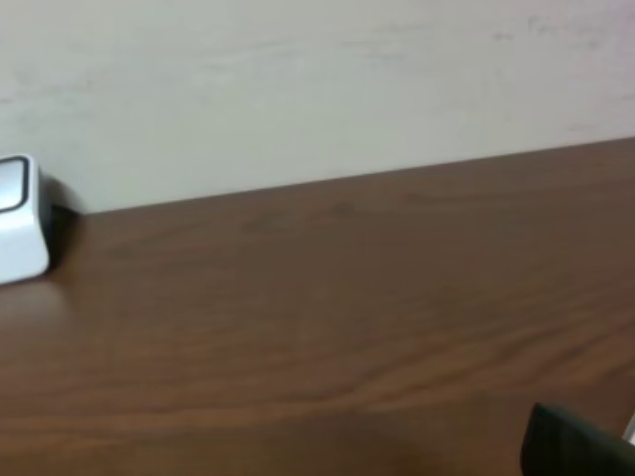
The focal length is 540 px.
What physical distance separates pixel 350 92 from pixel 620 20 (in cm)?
27.7

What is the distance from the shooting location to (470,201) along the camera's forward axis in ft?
1.822

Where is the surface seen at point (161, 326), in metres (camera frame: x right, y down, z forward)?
(-0.121, 0.069, 0.406)

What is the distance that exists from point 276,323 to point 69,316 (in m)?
0.175

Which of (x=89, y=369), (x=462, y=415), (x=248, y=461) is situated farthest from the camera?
(x=89, y=369)

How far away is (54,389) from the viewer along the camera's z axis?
349mm

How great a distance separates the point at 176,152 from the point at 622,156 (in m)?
0.474

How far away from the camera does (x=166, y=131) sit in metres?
0.573

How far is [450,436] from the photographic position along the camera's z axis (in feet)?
1.002

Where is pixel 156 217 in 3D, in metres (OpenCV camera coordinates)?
(-0.178, -0.022, 0.579)

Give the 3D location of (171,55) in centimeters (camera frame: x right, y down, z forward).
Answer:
(-14.8, -18.4, 53.9)

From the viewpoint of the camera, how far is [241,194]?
0.614 metres

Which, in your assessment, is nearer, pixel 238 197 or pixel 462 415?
pixel 462 415

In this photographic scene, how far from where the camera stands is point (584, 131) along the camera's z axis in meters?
0.651

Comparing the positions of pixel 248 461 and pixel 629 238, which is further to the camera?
pixel 629 238

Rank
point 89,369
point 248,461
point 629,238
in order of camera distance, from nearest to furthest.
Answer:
1. point 248,461
2. point 89,369
3. point 629,238

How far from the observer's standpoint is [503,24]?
22.89 inches

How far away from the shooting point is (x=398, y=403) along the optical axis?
1.076ft

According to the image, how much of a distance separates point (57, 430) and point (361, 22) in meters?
0.460

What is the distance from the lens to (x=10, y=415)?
0.329 metres

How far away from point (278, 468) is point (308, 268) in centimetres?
20.4

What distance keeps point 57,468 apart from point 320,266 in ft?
0.844

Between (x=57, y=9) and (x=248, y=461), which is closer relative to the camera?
(x=248, y=461)
